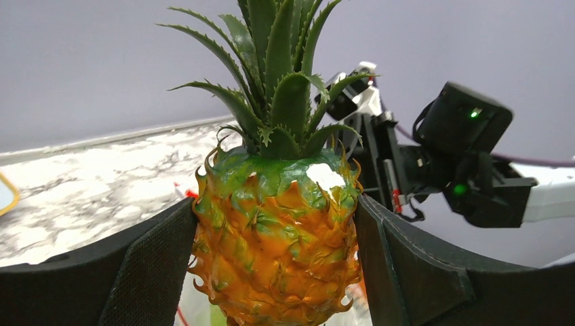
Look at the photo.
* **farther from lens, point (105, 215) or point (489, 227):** point (105, 215)
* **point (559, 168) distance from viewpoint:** 32 cm
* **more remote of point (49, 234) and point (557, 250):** point (557, 250)
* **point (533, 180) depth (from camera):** 31 cm
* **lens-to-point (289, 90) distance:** 12 cm
